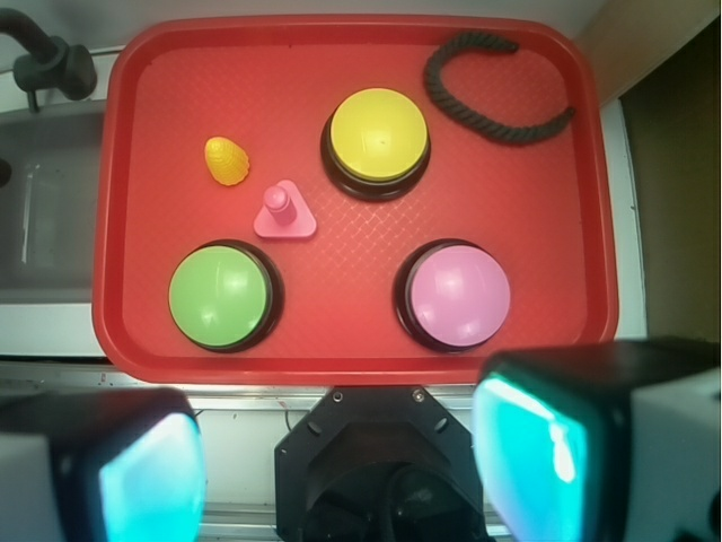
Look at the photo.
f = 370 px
Q1. So how far away from us is the point at (304, 132) in this picture?
A: 30.3 cm B: 3.1 cm C: 6.6 cm D: 14.2 cm
A1. A

Q2. So how far away from us is the point at (278, 247) in this picture?
A: 29.5 cm B: 45.9 cm
A2. A

Q3. So how far away from us is the point at (28, 99) in this picture?
A: 30.7 cm B: 62.8 cm C: 263.6 cm D: 128.7 cm
A3. A

Q4. So how far away from us is the point at (467, 108) in this picture?
A: 29.5 cm B: 13.4 cm
A4. A

Q5. So how far away from us is the point at (302, 25) in this picture?
A: 29.9 cm B: 14.7 cm
A5. A

